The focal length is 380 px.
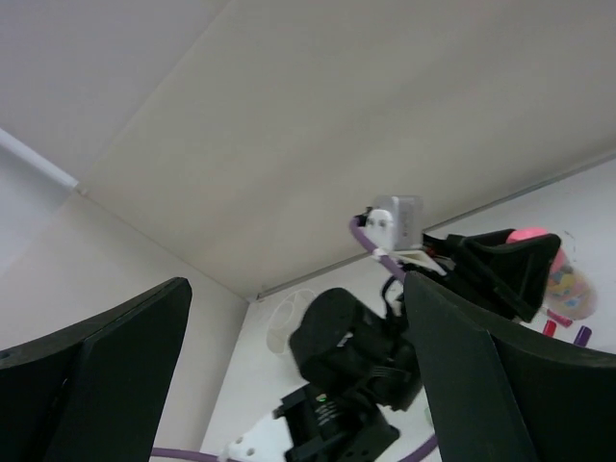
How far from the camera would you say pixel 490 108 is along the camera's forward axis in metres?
0.617

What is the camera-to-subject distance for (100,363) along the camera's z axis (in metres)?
0.086

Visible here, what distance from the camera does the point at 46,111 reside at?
796 mm

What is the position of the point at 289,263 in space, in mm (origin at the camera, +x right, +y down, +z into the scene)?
(-56, 79, 1030)

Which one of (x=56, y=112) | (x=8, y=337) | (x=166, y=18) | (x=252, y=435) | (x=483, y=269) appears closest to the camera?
(x=483, y=269)

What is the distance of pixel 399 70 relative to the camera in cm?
60.0

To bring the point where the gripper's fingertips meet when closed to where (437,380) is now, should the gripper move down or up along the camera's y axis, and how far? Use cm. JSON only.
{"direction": "down", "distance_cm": 2.5}

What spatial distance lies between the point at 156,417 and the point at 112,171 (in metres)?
0.898

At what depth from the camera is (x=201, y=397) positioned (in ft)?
3.193

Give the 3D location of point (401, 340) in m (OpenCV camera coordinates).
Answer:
(0.072, 0.083, 0.298)

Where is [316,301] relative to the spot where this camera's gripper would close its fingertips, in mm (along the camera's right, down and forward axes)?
(10, 35, 157)

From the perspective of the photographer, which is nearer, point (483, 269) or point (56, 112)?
point (483, 269)

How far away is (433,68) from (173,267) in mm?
827

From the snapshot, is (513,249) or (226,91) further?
(226,91)

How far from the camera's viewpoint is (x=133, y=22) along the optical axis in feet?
2.079

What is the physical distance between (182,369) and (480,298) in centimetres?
86.1

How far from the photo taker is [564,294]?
382 mm

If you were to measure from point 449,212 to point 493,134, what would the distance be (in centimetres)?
19.4

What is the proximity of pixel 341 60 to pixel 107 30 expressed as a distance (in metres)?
0.411

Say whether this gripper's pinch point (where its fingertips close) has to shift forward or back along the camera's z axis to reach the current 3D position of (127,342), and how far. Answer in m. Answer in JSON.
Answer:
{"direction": "back", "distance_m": 0.051}

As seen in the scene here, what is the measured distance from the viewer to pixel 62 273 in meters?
0.848

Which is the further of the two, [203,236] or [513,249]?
[203,236]

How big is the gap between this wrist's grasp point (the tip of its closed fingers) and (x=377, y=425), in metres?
0.209

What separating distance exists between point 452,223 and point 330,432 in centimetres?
56.7

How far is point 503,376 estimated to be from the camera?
7.4cm

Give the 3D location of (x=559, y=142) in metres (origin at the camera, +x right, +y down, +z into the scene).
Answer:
(0.424, -0.154, 0.638)

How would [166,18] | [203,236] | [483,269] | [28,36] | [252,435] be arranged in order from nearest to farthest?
[483,269] → [252,435] → [166,18] → [28,36] → [203,236]
